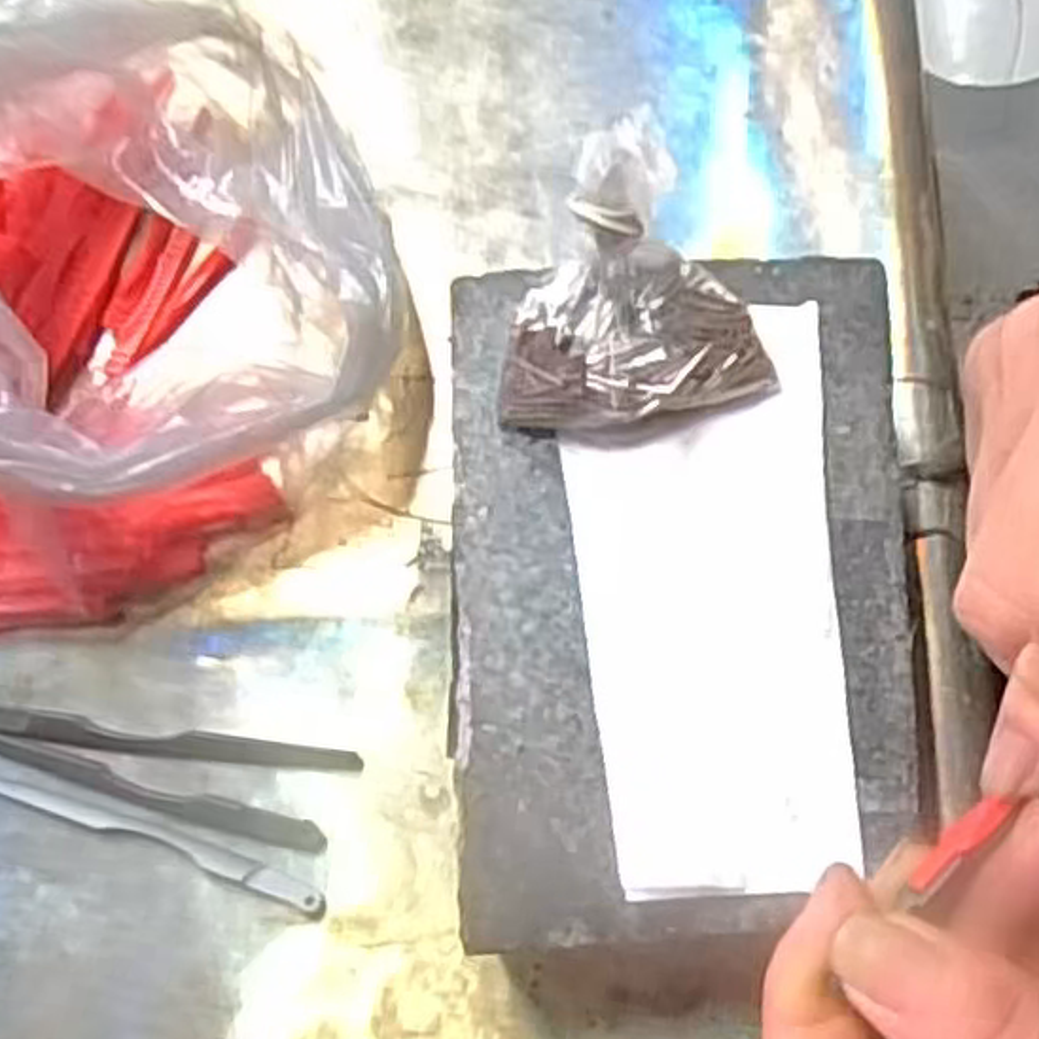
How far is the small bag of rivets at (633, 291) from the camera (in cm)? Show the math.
Opposite edges: (629, 124), (629, 435)
True span ~ 6.4 cm
Apparent span = 435 - 124 = 311 px
Focal length ~ 1190 px
Distance from the camera = focal length * true span / apparent span = 1190 * 6.4 / 311 = 24.5 cm
